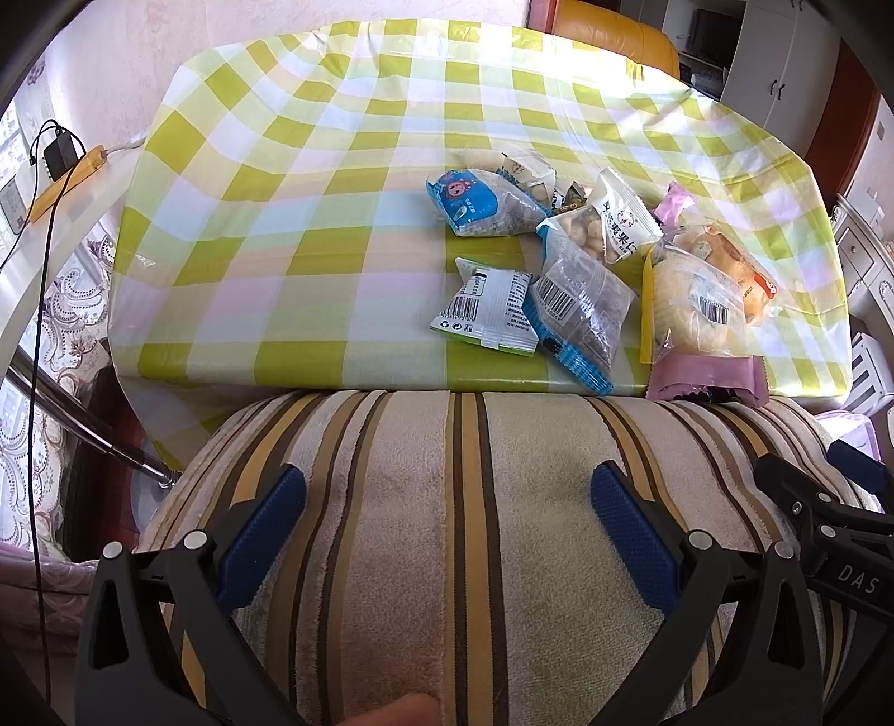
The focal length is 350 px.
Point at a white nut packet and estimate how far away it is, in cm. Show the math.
Position in the image: (482, 313)
Opposite edges: (481, 345), (499, 269)
Size in the image = √((499 - 481)² + (345 - 269)²) = 78 px
Actual size ≈ 4.3 cm
Depth = focal length × actual size / size in the image = 350 × 4.3 / 78 = 19.3 cm
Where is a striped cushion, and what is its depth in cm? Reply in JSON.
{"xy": [448, 560], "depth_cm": 8.8}
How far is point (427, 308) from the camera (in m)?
0.206
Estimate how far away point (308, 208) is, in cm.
26.2
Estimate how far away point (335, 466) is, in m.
0.119
